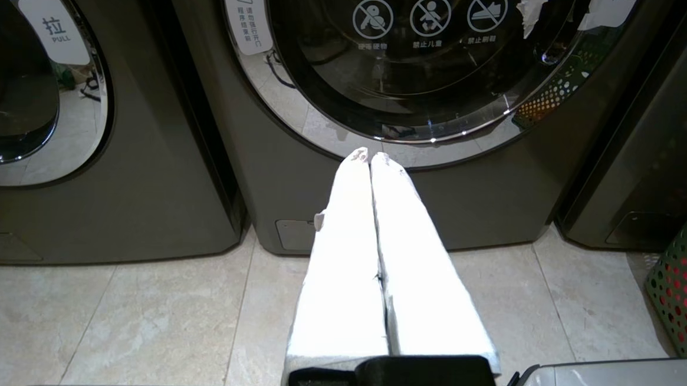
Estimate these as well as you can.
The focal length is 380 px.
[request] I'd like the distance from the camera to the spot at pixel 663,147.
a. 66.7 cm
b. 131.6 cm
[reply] a
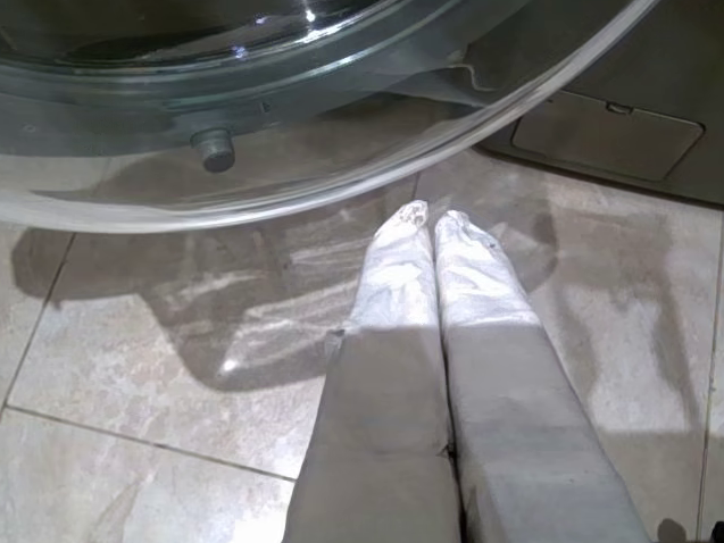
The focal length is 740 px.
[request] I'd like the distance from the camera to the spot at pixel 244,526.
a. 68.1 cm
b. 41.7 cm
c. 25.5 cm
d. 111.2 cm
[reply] a
